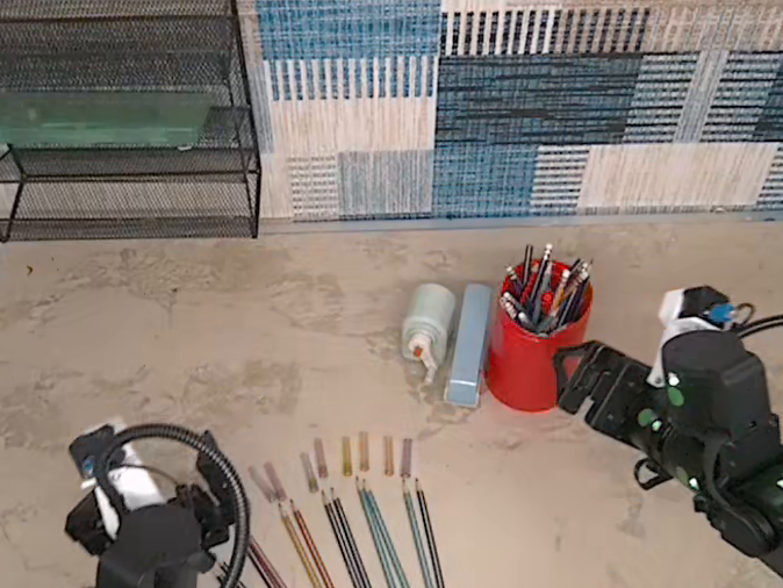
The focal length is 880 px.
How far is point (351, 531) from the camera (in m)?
0.943
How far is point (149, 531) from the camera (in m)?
0.613
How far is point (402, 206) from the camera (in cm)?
125.2
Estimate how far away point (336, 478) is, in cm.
98.4
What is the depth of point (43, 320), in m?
1.138
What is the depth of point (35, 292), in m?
1.178
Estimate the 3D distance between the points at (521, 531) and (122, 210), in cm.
70.7
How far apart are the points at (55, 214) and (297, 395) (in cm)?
47.2
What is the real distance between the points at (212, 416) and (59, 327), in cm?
25.5
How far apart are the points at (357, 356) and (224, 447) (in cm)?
20.1
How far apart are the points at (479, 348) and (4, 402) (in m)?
0.570
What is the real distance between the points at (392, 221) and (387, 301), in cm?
16.4
